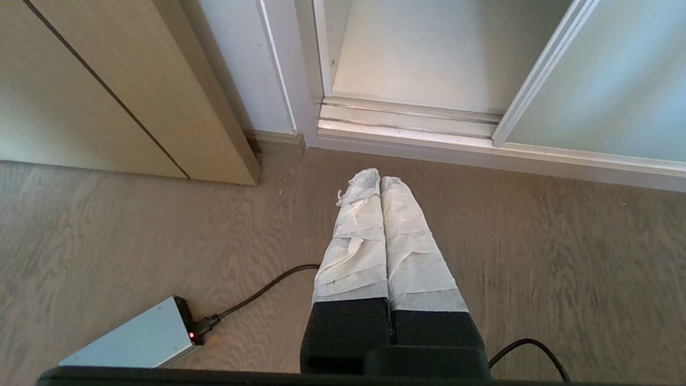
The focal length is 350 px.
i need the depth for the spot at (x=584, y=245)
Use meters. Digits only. 0.727
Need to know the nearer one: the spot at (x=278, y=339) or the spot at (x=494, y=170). spot at (x=278, y=339)
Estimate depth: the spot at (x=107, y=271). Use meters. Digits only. 0.719
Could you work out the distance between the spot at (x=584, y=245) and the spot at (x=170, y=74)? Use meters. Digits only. 0.826
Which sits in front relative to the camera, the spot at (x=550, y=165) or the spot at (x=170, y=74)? spot at (x=170, y=74)
